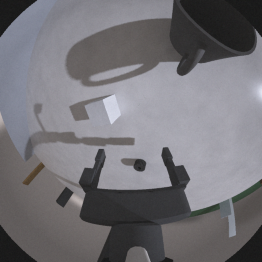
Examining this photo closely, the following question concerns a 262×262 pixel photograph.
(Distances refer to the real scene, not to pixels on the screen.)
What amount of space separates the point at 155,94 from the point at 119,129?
0.106 meters

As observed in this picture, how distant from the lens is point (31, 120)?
1.229 ft

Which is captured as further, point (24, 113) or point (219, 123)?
point (24, 113)

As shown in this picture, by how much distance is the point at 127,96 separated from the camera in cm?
17.3

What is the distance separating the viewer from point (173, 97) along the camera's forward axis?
150mm

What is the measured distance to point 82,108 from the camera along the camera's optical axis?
0.708 feet

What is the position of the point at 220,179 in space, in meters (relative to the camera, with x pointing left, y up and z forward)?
(-0.292, -0.159, 0.204)

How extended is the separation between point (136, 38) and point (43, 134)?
55.2 cm

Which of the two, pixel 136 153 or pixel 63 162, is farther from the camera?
pixel 63 162

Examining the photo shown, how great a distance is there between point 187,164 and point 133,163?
0.471 ft

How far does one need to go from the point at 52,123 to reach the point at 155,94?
0.358 meters

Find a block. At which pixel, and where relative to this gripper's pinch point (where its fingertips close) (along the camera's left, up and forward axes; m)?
[103, 111], offset (0.049, 0.070, -0.018)

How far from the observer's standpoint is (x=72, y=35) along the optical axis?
123 mm

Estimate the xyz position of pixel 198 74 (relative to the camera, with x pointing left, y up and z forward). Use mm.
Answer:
(-107, 89, 117)

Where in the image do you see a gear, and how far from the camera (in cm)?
(140, 163), 22.9 cm

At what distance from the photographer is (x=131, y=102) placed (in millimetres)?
177

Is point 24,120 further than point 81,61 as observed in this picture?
Yes

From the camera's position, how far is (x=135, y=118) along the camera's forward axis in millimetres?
191

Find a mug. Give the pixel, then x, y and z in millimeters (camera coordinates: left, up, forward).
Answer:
(189, 41), at (-56, 87, 56)

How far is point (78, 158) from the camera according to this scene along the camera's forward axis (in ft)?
1.146
